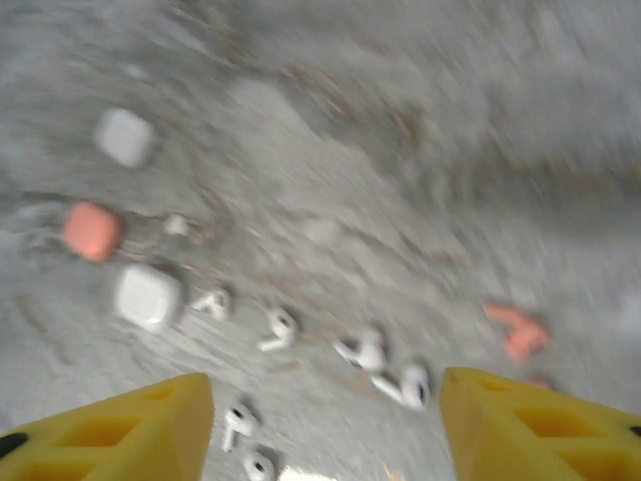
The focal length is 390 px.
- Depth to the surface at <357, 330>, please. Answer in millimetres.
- 238 millimetres.
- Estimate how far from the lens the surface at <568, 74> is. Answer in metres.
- 0.211 metres.
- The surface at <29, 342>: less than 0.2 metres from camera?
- No.
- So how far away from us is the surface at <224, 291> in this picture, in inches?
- 10.8 inches.
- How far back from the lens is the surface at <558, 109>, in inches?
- 8.3 inches.
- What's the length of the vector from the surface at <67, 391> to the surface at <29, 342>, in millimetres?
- 80 millimetres.
